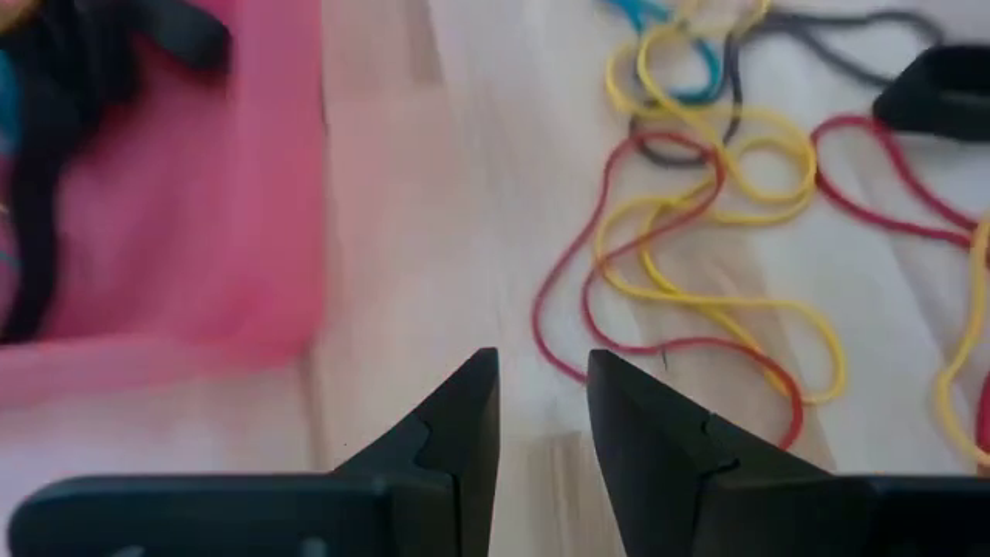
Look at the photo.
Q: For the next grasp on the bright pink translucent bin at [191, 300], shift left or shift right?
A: left
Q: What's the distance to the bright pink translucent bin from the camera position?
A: 0.156 meters
